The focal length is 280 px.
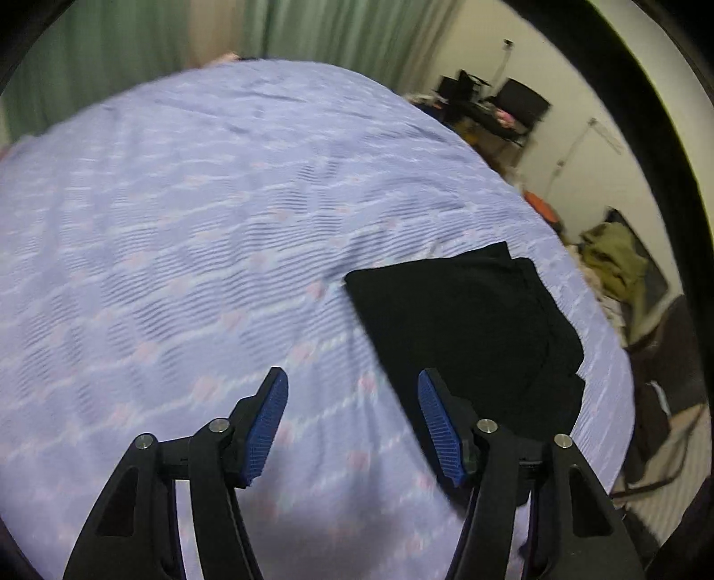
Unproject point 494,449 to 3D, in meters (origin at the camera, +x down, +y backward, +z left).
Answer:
(0.041, -0.062, -0.040)

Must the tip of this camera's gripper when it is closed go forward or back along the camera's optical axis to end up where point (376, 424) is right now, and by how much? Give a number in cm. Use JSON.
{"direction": "forward", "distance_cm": 8.4}

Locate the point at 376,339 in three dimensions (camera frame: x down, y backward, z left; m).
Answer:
(0.033, -0.241, -0.021)

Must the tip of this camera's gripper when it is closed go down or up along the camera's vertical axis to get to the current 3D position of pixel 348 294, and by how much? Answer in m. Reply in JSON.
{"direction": "up", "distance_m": 0.042}

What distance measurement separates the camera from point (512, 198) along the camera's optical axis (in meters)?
0.545

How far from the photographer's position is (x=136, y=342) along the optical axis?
0.605 feet

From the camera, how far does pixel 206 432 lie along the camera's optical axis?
6.8cm

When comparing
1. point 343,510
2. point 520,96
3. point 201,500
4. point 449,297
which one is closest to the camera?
point 201,500

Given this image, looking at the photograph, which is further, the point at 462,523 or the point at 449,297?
the point at 449,297

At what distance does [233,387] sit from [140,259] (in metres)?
0.168

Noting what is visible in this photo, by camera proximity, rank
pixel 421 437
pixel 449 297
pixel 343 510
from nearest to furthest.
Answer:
1. pixel 343 510
2. pixel 421 437
3. pixel 449 297

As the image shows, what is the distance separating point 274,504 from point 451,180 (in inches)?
21.85

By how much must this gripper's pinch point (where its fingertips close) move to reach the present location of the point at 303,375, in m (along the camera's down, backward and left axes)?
(0.026, -0.089, 0.041)

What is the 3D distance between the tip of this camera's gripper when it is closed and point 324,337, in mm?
113

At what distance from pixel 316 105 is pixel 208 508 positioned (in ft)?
2.239

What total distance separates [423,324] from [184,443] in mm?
229

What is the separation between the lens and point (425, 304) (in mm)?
274

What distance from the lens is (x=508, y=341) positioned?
0.870 feet

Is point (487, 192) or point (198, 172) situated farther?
point (487, 192)

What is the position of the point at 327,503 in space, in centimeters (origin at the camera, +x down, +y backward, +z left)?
(15.7, -17.1, 2.0)

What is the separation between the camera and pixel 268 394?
9.3cm

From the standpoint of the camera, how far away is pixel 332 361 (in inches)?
9.15

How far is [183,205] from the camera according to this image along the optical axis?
0.264 meters

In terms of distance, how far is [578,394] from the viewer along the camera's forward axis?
277 mm

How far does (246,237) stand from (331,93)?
60.5cm

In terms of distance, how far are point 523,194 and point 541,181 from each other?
46.2 cm

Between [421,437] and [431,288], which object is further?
[431,288]
